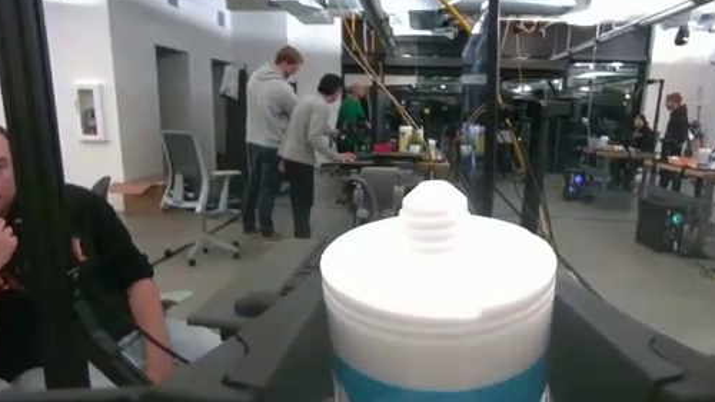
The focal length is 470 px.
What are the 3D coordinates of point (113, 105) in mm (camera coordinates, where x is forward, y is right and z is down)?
(5147, -2594, -1019)

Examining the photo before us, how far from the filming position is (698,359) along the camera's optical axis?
0.203 feet

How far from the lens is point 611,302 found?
323.3 centimetres

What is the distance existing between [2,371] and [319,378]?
1.404 m

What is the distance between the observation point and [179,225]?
4.891m

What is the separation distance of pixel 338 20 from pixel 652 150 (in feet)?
13.426

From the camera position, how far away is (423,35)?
18.804 feet

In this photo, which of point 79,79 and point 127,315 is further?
point 79,79

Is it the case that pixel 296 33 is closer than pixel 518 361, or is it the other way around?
pixel 518 361

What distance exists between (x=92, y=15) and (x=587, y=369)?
5.947 meters

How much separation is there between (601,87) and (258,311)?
232.47 inches

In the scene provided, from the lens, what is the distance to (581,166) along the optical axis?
601.2 cm

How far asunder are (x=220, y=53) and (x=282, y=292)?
5.755 metres

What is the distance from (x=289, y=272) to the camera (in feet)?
3.736

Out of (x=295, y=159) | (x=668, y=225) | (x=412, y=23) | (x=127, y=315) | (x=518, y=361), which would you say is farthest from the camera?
(x=412, y=23)

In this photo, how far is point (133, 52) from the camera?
5297 millimetres

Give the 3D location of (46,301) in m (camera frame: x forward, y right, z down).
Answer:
(0.520, -0.337, 0.110)

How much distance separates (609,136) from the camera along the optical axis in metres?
5.660

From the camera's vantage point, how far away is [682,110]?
5036mm

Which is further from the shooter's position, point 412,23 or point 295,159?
point 412,23

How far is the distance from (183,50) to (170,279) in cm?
337.2

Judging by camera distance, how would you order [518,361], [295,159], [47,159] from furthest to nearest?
[295,159] → [47,159] → [518,361]

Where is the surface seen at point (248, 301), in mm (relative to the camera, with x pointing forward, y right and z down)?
(973, -225, 209)
